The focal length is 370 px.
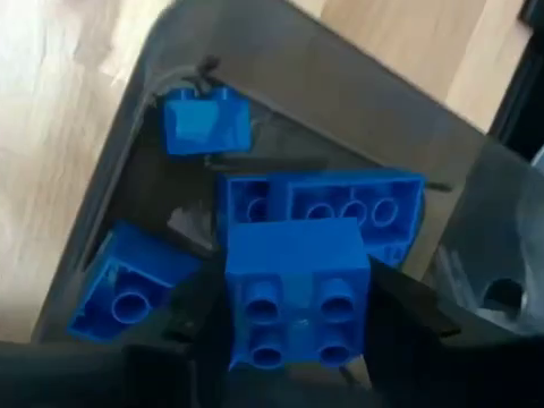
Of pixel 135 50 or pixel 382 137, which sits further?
pixel 382 137

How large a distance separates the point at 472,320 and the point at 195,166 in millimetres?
130

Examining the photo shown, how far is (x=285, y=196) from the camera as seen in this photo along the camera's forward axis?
0.140 m

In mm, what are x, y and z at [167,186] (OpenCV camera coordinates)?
(-48, -8, 165)

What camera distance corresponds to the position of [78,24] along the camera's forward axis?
139 millimetres

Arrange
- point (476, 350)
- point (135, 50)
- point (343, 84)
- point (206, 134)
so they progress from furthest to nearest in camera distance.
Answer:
1. point (343, 84)
2. point (135, 50)
3. point (206, 134)
4. point (476, 350)

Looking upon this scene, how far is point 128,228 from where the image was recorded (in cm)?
15.3

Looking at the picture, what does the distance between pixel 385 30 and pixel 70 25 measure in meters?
0.151

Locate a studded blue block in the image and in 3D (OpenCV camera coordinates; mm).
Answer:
(296, 295), at (5, 21, 84)

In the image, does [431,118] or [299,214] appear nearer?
[299,214]

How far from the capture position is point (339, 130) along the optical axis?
0.195 m

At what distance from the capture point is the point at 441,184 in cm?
23.0

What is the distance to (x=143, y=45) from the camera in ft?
0.491

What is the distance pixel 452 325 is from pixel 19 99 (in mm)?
160

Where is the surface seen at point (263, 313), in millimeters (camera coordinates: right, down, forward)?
(-2, 25, 84)

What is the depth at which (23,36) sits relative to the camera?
0.436ft

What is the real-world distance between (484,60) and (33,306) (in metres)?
0.277

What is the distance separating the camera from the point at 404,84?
0.675 ft
